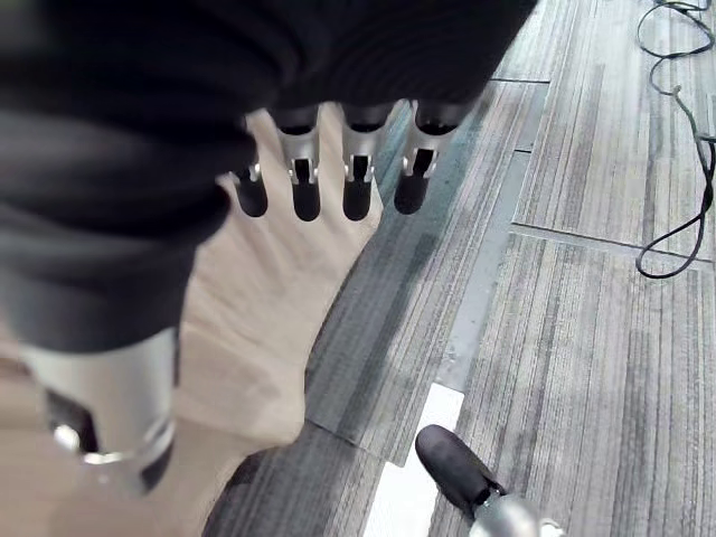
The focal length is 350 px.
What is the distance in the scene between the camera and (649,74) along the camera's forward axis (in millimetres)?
786

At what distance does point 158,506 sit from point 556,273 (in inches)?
24.96

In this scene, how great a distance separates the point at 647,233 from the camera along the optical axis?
2.004ft

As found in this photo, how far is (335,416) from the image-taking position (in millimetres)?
560

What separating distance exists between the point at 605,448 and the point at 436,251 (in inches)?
15.41

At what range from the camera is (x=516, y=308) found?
1.929ft

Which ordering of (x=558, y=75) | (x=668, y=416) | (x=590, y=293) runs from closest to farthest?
(x=668, y=416) → (x=590, y=293) → (x=558, y=75)

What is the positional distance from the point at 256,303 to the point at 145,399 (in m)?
0.243

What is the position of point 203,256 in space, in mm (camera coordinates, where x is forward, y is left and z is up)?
(253, 106, 23)

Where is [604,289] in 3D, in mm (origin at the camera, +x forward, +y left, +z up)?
(577, -418, -1)

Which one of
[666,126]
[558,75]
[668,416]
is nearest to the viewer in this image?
[668,416]

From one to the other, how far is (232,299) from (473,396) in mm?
412

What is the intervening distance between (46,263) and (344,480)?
55.2cm

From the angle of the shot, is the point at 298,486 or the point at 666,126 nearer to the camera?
the point at 298,486

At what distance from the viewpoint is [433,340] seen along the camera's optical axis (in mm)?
588

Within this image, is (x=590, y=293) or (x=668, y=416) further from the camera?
(x=590, y=293)

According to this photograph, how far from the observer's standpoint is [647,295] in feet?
1.843

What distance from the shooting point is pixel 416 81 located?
0.068m

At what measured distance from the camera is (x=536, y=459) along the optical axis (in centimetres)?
48.9

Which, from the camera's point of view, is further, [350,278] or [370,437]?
[350,278]

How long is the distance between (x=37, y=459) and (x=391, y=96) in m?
0.265

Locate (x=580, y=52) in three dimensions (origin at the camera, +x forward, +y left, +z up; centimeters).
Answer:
(86.0, -56.5, 58.2)

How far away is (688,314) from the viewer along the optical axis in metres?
0.539
